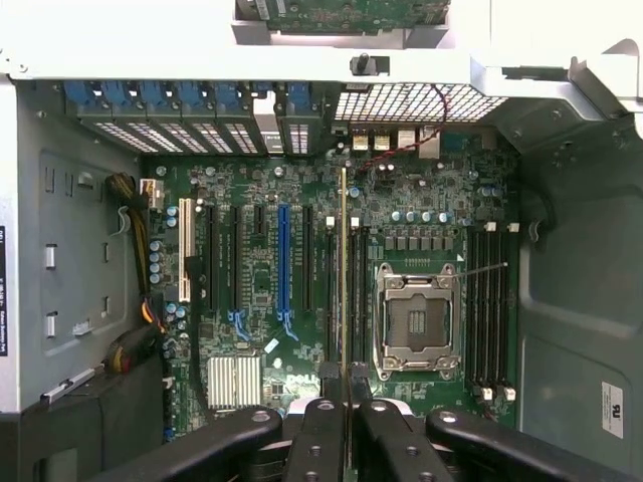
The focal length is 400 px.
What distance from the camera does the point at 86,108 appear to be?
22.7 cm

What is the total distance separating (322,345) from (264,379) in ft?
0.188

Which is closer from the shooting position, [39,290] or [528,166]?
[39,290]

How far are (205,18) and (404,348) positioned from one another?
0.341 metres

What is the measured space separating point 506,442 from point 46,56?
23.9cm

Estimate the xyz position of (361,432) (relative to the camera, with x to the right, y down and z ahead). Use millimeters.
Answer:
(11, 49, 103)

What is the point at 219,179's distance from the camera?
0.340m

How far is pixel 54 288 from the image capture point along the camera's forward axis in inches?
8.75

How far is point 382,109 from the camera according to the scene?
28.0cm

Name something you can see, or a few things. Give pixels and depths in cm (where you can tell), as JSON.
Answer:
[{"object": "empty processor socket", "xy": [417, 321], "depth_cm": 34.5}, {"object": "ram", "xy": [344, 261]}]

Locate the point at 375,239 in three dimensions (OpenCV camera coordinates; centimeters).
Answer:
(4.8, -0.6, 34.5)

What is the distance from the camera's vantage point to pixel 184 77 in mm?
190

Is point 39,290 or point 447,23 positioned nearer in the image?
point 39,290

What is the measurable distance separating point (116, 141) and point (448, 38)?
299 mm

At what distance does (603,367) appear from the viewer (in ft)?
0.830

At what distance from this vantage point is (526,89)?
0.695 ft

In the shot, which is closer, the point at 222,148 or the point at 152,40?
the point at 222,148

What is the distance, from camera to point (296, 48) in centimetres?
19.1
